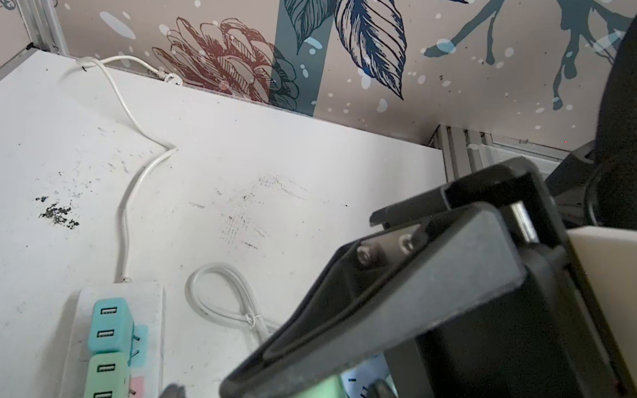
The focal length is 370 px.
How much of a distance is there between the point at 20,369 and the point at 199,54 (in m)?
0.49

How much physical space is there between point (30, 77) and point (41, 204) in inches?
10.10

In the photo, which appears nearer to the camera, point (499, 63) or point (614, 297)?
point (614, 297)

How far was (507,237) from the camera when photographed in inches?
4.04

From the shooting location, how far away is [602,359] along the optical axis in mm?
110

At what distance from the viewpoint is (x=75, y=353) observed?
30.2 centimetres

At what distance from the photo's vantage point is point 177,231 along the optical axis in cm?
43.0

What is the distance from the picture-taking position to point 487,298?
0.322 ft

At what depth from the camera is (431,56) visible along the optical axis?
0.58m

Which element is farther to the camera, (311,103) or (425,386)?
(311,103)

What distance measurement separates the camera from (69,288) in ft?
1.18

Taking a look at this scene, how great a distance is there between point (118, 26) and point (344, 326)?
69.4cm

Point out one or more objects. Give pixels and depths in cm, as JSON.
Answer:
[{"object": "power strip", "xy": [142, 289], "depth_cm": 34.9}]

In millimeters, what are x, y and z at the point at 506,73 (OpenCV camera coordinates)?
(274, -178, 590)

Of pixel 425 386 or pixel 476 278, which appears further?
pixel 425 386

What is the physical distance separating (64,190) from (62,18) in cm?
37.2

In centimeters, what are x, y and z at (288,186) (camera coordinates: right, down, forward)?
(-4.6, -1.7, 51.3)

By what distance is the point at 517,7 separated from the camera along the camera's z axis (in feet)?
1.70
